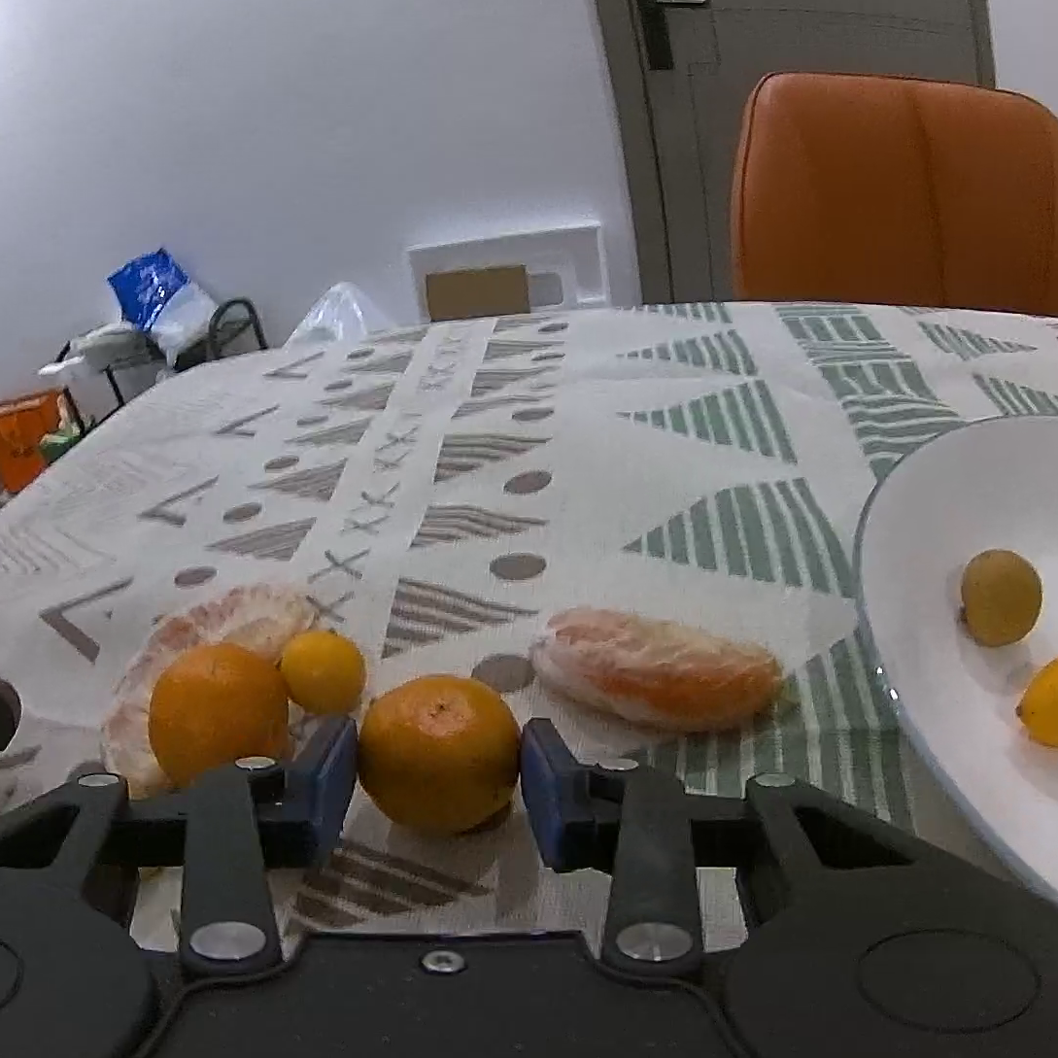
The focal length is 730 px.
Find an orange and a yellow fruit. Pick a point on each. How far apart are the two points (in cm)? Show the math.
Orange: pixel (440, 739), depth ≈ 15.6 cm
Yellow fruit: pixel (1050, 717), depth ≈ 12.6 cm
Difference across the image ≈ 14.7 cm
Depth difference = 15.6 - 12.6 = 3.0 cm
Distance = √(difference across the image² + depth difference²) = √(14.7² + 3.0²) = 15.0 cm
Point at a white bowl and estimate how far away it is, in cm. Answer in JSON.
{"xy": [1050, 467], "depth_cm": 17.8}
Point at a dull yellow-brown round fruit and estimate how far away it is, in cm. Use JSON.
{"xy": [1002, 590], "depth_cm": 15.3}
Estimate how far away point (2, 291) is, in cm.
198.0
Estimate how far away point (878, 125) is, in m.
0.502
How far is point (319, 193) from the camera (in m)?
1.595
